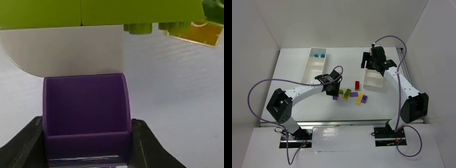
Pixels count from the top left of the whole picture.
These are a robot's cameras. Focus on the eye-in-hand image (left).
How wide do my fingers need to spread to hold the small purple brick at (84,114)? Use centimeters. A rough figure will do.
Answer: 3 cm
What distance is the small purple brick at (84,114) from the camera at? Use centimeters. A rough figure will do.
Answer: 14 cm
